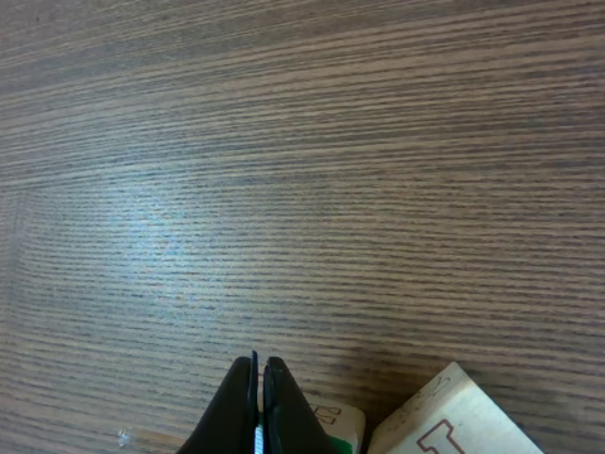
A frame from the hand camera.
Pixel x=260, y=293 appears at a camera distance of 13.4cm.
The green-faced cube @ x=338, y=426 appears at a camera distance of 10.1cm.
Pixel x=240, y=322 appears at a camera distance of 13.4cm.
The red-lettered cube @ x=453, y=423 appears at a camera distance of 8.8cm.
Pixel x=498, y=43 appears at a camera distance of 13.1cm.
